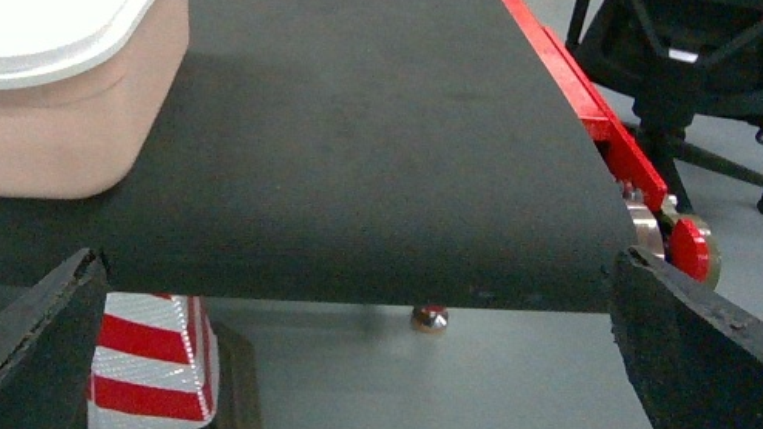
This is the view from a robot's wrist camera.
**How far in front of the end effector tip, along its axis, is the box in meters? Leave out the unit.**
0.28

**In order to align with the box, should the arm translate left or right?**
left

